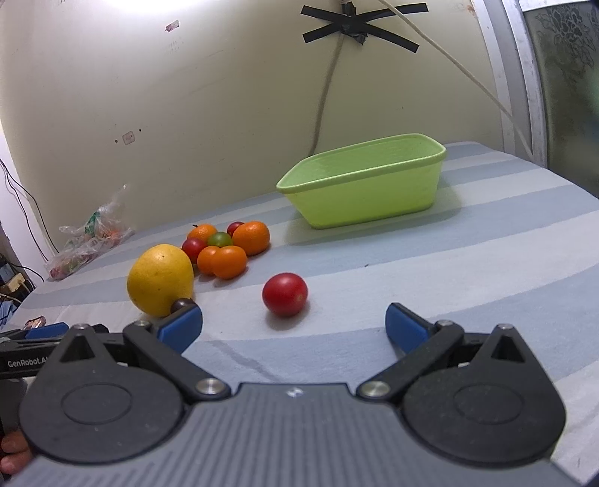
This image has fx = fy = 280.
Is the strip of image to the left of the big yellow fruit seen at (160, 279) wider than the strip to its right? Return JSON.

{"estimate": "no"}

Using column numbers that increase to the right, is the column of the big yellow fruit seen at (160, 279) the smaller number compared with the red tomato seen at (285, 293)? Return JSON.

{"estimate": "yes"}

